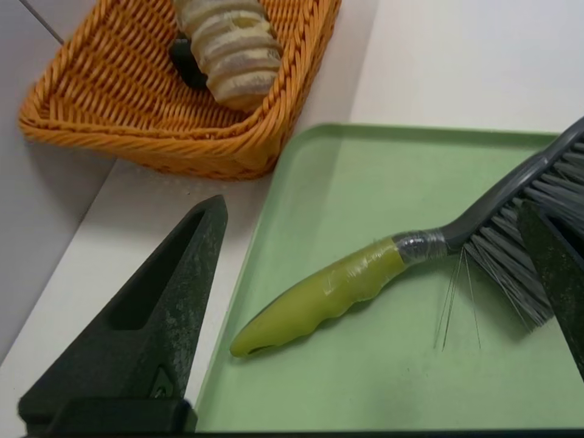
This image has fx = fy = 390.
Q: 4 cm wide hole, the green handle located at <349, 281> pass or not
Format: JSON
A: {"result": true}
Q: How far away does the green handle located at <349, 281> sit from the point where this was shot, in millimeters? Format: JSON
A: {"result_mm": 231}
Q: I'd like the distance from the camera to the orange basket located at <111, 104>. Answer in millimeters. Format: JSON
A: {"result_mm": 314}
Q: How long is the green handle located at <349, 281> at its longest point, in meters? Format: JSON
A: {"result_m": 0.116}
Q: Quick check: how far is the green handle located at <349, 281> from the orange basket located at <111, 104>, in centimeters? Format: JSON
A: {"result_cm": 24.6}
